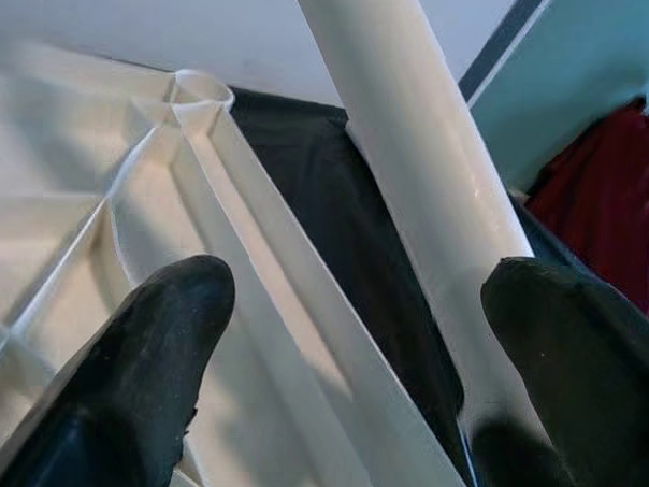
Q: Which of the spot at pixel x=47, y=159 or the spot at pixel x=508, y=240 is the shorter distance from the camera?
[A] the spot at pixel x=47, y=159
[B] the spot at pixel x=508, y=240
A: B
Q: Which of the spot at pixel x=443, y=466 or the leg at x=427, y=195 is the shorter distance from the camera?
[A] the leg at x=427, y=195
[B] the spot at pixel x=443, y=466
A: A
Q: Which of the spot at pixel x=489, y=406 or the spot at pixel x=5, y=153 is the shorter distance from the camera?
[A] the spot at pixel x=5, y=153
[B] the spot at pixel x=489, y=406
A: B
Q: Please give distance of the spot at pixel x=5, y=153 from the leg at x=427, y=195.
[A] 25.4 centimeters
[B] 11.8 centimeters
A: A
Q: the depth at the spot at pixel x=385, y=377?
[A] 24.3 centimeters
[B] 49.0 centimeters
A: A
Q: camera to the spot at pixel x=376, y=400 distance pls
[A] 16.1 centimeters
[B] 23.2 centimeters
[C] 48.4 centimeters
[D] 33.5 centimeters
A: B
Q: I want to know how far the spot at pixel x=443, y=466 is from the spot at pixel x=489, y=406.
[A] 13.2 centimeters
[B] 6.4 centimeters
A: A
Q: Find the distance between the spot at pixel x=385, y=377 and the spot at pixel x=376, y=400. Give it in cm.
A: 1.5 centimeters
